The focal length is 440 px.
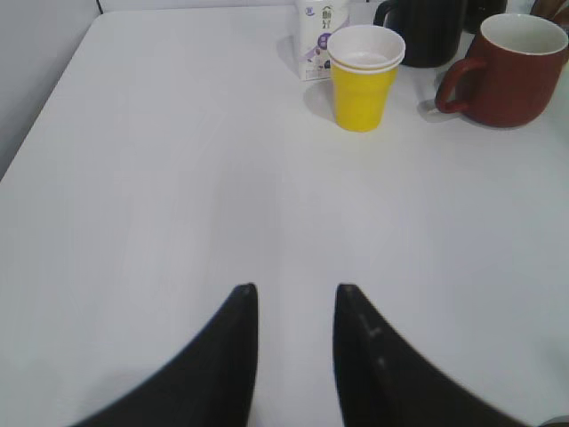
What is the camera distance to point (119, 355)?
0.29 meters

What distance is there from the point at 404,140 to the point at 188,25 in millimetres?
360

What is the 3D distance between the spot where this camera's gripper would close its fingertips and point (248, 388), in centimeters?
2.4

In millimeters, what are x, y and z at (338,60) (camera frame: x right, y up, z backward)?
(48, 123, -391)

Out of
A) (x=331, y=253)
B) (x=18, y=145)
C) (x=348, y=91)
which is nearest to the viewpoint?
(x=331, y=253)

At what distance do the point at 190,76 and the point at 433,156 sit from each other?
0.29 metres

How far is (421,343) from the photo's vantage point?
291 mm

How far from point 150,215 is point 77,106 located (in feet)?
0.65

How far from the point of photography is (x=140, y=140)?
1.452ft

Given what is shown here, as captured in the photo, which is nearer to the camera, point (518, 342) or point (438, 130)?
point (518, 342)

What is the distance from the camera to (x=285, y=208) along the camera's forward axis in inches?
14.75

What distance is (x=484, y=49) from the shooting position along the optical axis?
16.10 inches

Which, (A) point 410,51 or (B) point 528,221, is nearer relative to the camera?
(B) point 528,221

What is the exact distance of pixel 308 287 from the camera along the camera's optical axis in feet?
1.05

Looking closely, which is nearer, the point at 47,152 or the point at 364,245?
the point at 364,245

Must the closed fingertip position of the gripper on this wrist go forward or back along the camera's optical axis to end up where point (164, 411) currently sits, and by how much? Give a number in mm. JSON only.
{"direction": "back", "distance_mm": 56}

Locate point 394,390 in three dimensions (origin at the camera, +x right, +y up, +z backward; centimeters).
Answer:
(1.8, -3.1, -7.1)

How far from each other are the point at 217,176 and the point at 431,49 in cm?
29.5

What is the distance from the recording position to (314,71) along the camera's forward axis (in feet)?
1.65

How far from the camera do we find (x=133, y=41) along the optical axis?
0.58m

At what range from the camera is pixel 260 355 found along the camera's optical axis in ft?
0.94

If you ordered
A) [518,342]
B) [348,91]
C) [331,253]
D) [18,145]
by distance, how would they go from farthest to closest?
1. [18,145]
2. [348,91]
3. [331,253]
4. [518,342]

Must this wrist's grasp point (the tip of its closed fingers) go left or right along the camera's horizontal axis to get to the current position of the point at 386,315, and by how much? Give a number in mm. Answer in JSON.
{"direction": "right", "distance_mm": 68}

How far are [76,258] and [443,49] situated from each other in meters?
0.44

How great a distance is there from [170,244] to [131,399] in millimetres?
292

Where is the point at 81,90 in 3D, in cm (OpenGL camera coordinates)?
(-23.4, 12.4, -50.7)

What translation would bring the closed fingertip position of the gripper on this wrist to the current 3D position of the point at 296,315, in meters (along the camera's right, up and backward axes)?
(0.006, -0.050, -0.186)
